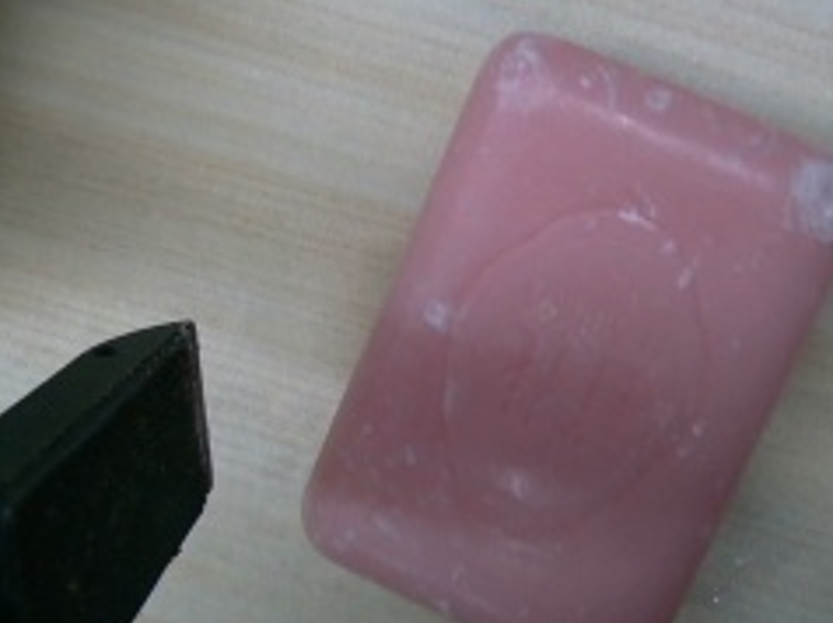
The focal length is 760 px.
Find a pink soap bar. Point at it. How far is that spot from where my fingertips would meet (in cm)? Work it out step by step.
Where the fingertips would meet: pixel (544, 362), depth ≈ 11.2 cm
Pink soap bar: pixel (638, 225), depth ≈ 9.5 cm
Ahead = object depth - fingertip depth = 9.5 - 11.2 = -1.7 cm
Right of the fingertips ≈ 1.0 cm
Down from the fingertips ≈ -1.8 cm
Straight-line distance = √(ahead² + right² + down²) = √((-1.7)² + 1.0² + (-1.8)²) = 2.7 cm
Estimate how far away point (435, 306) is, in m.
0.10
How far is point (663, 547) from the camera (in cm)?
9.7
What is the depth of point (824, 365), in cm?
12.4
